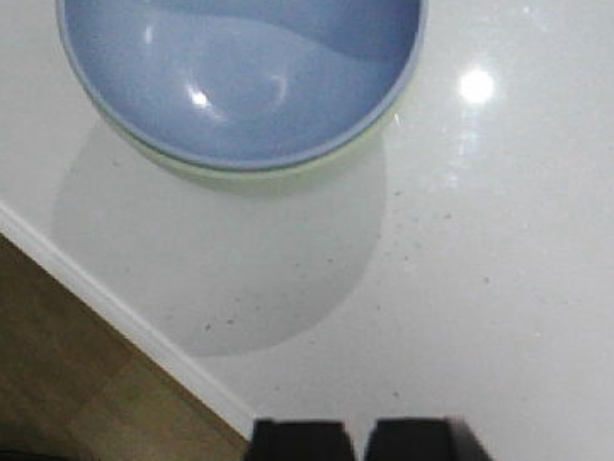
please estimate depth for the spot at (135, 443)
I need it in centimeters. 109.2 cm
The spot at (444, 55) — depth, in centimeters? 39.1 cm
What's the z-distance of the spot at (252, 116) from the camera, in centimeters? 36.1 cm
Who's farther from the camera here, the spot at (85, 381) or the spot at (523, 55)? the spot at (85, 381)
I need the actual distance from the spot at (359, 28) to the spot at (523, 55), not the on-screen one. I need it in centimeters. 8.5 cm
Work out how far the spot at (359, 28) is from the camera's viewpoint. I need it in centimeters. 35.7 cm
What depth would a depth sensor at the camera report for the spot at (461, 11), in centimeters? 40.0 cm
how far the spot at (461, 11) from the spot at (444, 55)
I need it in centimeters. 2.6 cm
